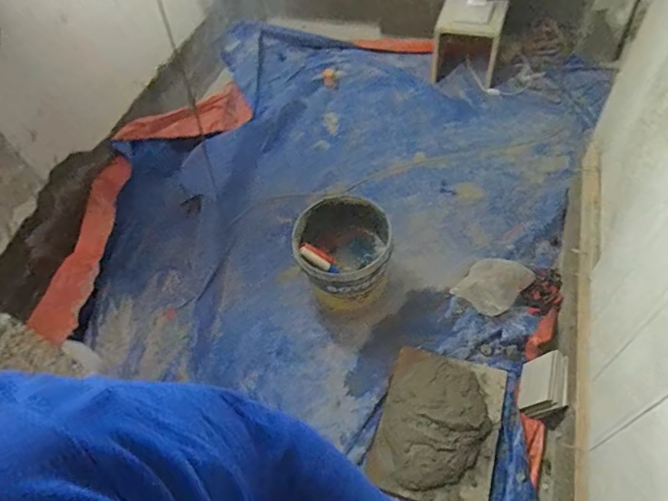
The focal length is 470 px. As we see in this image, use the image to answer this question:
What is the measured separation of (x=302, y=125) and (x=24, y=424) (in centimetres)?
222.7

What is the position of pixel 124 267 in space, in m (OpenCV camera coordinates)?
(-0.815, 0.068, 1.840)

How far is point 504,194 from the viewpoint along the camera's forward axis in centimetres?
191.5

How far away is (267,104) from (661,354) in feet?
6.67

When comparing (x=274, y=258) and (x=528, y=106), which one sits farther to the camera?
(x=528, y=106)

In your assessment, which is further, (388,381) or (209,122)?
(209,122)

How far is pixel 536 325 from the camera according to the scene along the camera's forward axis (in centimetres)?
149.7

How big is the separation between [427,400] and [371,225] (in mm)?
611

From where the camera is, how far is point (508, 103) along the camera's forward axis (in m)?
2.31

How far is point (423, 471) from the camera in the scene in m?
1.30

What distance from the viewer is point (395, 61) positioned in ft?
8.67

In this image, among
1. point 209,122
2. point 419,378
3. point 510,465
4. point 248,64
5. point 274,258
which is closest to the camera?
point 510,465

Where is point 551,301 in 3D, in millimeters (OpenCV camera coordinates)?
(738, 171, 1564)

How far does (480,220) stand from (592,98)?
2.999 ft

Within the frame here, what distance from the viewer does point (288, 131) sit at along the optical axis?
7.381ft

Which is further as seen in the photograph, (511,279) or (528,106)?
(528,106)

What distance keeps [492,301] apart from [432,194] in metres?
0.60

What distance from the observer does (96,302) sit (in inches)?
66.88

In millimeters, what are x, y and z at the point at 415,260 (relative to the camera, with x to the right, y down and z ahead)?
(310, 37, 1776)

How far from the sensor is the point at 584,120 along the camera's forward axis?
2112 mm

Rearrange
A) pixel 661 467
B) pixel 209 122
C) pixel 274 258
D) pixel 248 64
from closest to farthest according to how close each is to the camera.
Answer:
1. pixel 661 467
2. pixel 274 258
3. pixel 209 122
4. pixel 248 64

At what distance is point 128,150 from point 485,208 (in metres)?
1.48

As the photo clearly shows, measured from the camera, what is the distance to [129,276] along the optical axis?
5.942ft
